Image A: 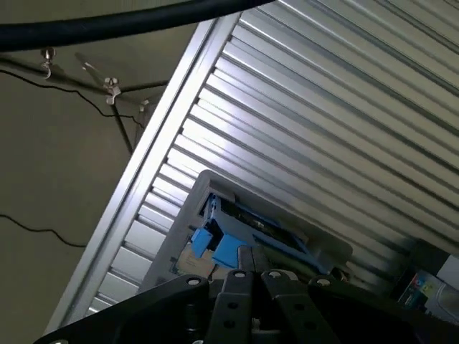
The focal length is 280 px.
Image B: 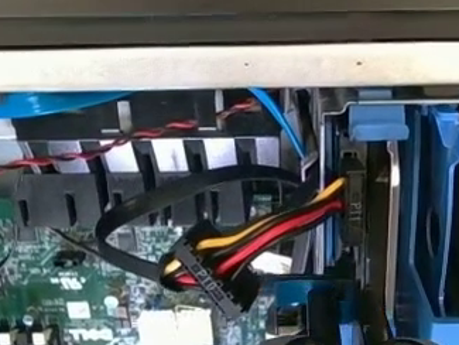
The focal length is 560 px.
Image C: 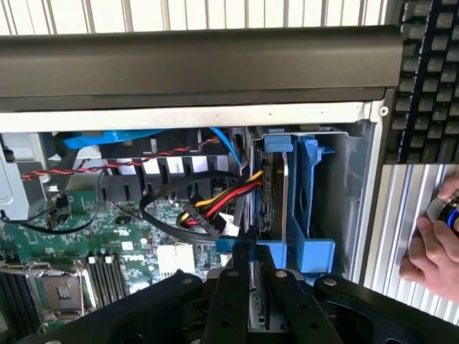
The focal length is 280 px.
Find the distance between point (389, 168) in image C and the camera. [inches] 13.7 in
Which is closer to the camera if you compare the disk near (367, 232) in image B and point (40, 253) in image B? The disk near (367, 232) in image B
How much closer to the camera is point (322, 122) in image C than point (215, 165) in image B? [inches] 3.0 in
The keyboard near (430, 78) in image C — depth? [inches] 10.9 in
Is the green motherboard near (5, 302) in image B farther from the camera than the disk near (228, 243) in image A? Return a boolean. True
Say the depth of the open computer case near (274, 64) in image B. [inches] 5.5 in
